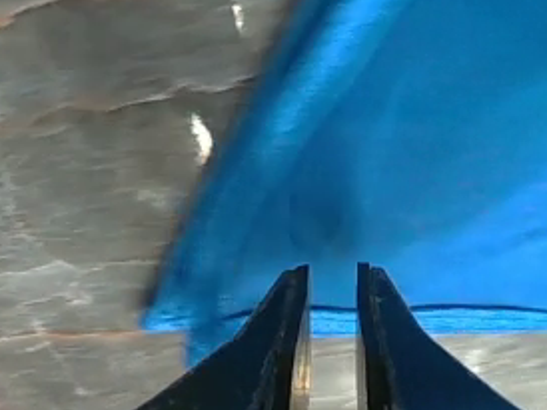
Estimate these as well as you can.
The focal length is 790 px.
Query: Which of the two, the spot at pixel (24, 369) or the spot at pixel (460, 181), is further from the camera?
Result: spot at pixel (24, 369)
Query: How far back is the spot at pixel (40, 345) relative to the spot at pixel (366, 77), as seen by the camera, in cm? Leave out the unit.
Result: 5.4
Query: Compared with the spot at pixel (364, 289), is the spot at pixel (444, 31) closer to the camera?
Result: yes
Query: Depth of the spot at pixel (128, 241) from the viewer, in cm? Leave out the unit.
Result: 14.4
